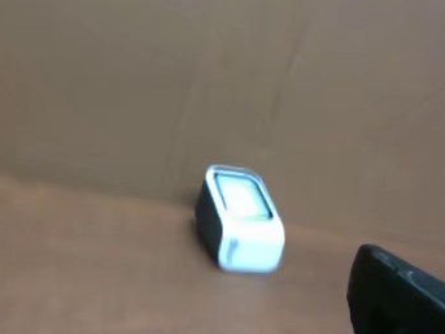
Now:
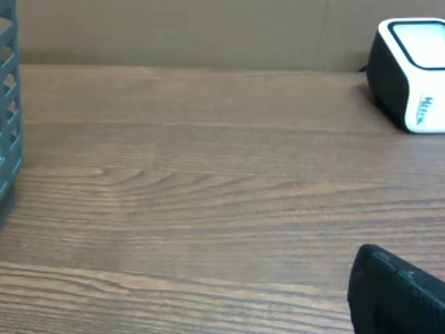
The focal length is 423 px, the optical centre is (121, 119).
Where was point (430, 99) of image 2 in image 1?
[236, 242]
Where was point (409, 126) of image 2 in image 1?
[221, 264]
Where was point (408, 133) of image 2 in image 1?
[220, 270]
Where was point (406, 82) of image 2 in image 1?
[221, 226]
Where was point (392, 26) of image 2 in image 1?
[216, 176]
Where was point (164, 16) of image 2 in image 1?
[30, 131]
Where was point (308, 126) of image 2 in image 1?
[142, 256]
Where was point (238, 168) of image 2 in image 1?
[73, 295]
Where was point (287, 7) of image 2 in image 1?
[139, 143]
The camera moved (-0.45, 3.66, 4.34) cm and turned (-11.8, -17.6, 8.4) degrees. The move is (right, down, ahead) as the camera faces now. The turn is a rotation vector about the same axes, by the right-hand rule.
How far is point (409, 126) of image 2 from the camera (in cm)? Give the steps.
Same point in image 1: (221, 264)
Lens distortion: small
With the camera's turn undone = (221, 264) rotated by (11.8, 17.6, -8.4) degrees = (382, 157)
Disparity in y = 157 - 126 = 31 px
Pixels from centre = 157 - 119 = 38 px
Depth = (focal length * move down - pixels from centre * move ahead) / disparity = (423 * 3.66 - 38 * 4.34) / 31 = (1548.18 - 164.92) / 31 = 1383.26 / 31 = 44.6 cm
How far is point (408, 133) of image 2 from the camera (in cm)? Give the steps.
Same point in image 1: (220, 270)
Lens distortion: small
With the camera's turn undone = (220, 270) rotated by (11.8, 17.6, -8.4) degrees = (381, 163)
Disparity in y = 163 - 133 = 30 px
Pixels from centre = 163 - 119 = 44 px
Depth = (focal length * move down - pixels from centre * move ahead) / disparity = (423 * 3.66 - 44 * 4.34) / 30 = (1548.18 - 190.96) / 30 = 1357.22 / 30 = 45.2 cm
